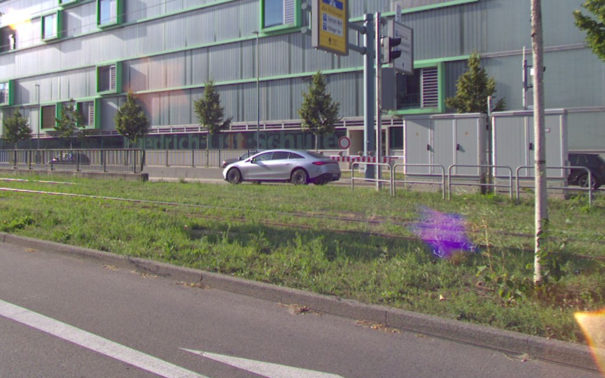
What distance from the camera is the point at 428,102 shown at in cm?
3766

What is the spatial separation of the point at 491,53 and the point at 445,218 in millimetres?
27794

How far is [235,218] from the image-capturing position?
11.0 meters

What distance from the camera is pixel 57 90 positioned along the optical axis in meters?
61.5

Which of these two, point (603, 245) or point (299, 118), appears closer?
point (603, 245)

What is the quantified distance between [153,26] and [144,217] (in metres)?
46.0

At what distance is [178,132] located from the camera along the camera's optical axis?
5109 cm

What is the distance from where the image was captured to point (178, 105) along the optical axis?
50893mm

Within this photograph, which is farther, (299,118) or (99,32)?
(99,32)

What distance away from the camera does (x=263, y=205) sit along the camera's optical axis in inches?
533

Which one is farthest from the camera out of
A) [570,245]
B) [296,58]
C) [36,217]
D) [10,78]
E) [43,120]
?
[10,78]

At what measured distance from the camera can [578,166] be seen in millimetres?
13125

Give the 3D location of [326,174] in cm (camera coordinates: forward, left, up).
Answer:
(2120, -87, 56)

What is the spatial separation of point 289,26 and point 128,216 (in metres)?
34.7

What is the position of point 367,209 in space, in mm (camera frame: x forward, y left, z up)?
(12654, -1415, -428)

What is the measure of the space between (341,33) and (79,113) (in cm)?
4591

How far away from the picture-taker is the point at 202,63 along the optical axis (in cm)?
4892

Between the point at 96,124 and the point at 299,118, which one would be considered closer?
the point at 299,118

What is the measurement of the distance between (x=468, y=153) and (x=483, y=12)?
77.9 feet

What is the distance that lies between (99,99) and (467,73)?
38.7 metres

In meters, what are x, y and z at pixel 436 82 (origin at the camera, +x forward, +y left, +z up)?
(44.42, -10.42, 8.21)

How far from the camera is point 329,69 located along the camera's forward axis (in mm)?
41985

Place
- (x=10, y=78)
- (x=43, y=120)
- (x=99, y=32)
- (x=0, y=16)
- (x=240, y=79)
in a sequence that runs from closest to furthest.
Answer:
(x=0, y=16)
(x=240, y=79)
(x=99, y=32)
(x=43, y=120)
(x=10, y=78)
